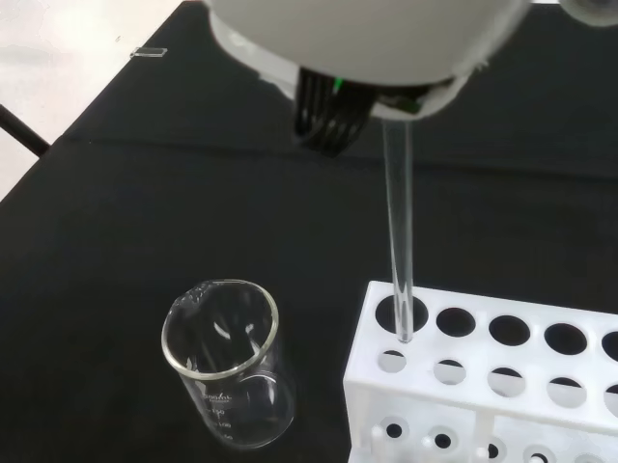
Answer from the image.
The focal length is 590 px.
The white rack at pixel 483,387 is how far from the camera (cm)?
About 30.8 centimetres.
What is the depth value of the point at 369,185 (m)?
About 0.556 metres from the camera.
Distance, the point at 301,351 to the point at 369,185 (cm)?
Around 18.8 centimetres.
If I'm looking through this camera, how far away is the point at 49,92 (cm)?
It's 231.3 centimetres away.
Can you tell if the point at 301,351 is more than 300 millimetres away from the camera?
Yes.
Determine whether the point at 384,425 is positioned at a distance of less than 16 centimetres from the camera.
No.
